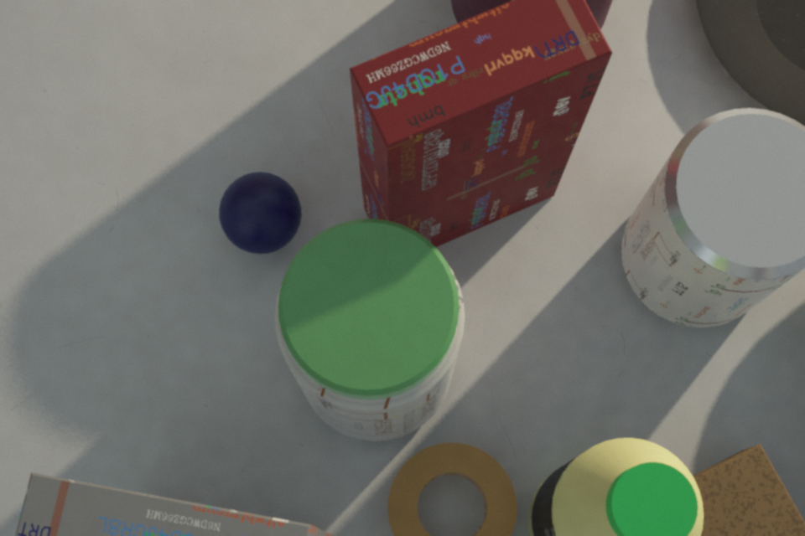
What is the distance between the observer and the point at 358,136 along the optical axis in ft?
1.65

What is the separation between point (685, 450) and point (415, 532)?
136 mm

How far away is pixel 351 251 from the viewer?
460 mm

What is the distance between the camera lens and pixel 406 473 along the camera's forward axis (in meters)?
0.56

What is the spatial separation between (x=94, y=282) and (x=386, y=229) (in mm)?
204

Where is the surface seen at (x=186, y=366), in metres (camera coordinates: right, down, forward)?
(-0.105, 0.048, 0.593)

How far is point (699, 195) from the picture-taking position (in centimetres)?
49.9

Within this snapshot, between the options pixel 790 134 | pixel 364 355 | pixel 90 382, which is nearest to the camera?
pixel 364 355

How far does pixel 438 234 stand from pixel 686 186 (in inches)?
5.18

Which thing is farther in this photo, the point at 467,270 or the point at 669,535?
the point at 467,270

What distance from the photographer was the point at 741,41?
0.62 metres

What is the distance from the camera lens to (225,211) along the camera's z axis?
577 mm

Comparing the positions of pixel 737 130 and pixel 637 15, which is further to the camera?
pixel 637 15

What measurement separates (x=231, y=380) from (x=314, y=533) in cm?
17.2

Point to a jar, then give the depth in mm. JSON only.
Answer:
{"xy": [371, 327], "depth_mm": 453}

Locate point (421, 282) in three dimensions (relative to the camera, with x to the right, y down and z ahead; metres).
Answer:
(0.007, 0.005, 0.457)

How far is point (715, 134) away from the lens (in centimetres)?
50.5

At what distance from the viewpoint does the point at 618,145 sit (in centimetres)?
62.0
